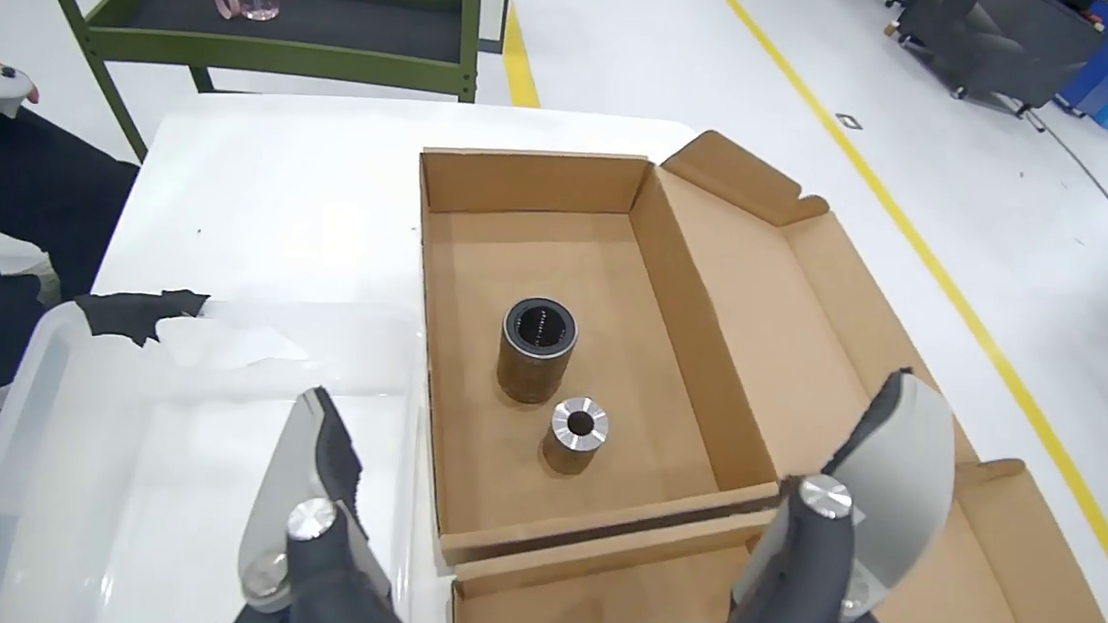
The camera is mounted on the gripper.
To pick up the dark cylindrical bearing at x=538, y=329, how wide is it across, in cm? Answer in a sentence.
Measured across, the dark cylindrical bearing at x=538, y=329 comes to 4.6 cm.
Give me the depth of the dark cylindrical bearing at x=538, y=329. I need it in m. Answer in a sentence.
The dark cylindrical bearing at x=538, y=329 is at a depth of 0.330 m.
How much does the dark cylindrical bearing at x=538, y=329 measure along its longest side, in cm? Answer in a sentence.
The longest side of the dark cylindrical bearing at x=538, y=329 is approximately 7.9 cm.
